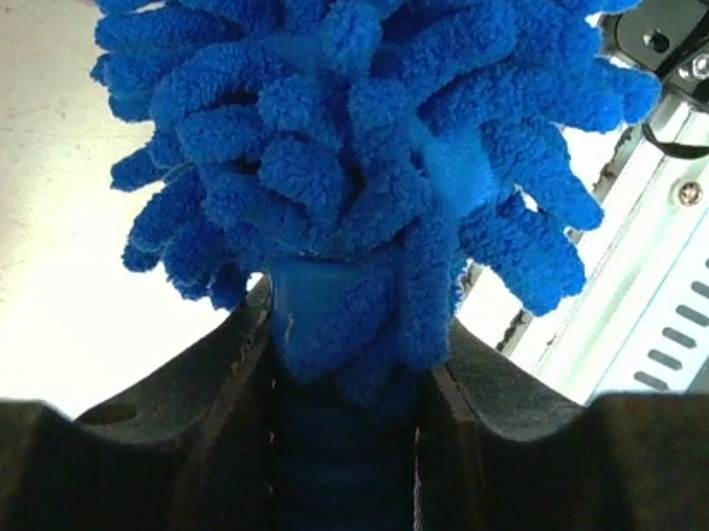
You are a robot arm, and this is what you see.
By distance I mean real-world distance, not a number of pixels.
Question: Report the point-to-point distance between point x=237, y=461 and point x=256, y=506.
Answer: 2.1 cm

Question: Along the viewing direction, how far away is point x=256, y=506?
A: 4.8 cm B: 35.6 cm C: 18.3 cm D: 9.4 cm
Answer: D

Question: depth of point x=83, y=269
A: 11.9 cm B: 50.5 cm C: 103.9 cm D: 24.5 cm
Answer: D

Question: Looking at this photo, what's the depth of point x=142, y=523?
A: 2.7 cm B: 5.3 cm
Answer: B

